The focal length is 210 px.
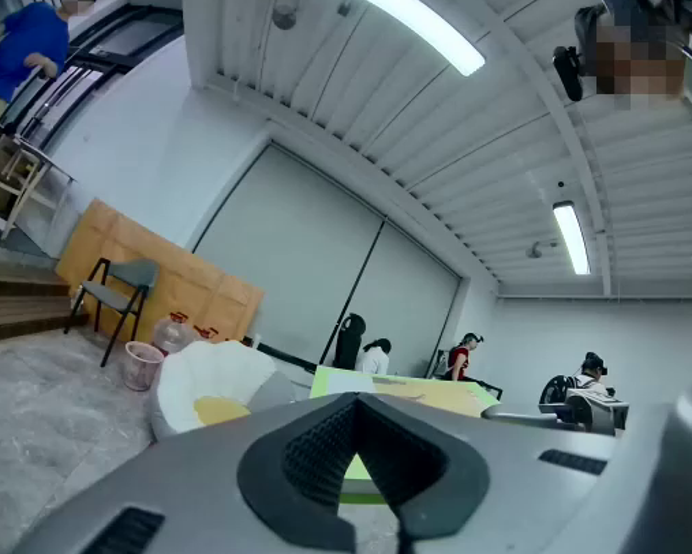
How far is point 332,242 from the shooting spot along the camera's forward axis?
238.0 centimetres

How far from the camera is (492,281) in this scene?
325.1 cm

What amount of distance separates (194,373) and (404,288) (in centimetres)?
246.6

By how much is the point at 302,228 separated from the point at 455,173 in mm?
1768

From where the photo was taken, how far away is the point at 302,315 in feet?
7.096

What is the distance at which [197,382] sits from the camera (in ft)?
3.121

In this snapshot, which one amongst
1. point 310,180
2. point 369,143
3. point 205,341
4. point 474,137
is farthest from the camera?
point 310,180

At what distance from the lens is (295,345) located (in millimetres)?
2098

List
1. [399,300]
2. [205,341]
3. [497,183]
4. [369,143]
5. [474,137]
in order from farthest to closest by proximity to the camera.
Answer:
[399,300] > [369,143] > [497,183] > [474,137] > [205,341]

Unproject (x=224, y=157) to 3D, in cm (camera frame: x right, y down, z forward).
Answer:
(-120.7, -120.9, 177.9)

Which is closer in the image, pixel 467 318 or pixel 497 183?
pixel 497 183

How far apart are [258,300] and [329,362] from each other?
1069 millimetres

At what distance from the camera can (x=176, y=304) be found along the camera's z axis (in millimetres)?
1474

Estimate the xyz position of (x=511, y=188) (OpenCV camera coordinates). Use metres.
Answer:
(1.688, -0.956, 1.716)

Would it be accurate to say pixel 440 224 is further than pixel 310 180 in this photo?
Yes

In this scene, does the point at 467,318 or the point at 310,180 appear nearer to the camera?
the point at 310,180

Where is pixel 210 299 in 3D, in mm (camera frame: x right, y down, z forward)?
(-1166, 175, 1603)

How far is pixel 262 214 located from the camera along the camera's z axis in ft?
6.882

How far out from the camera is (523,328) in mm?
2722

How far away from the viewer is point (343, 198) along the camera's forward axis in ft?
8.166

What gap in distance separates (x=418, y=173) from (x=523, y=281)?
2.645m

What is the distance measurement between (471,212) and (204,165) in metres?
3.012

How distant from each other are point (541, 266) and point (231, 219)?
409.1cm
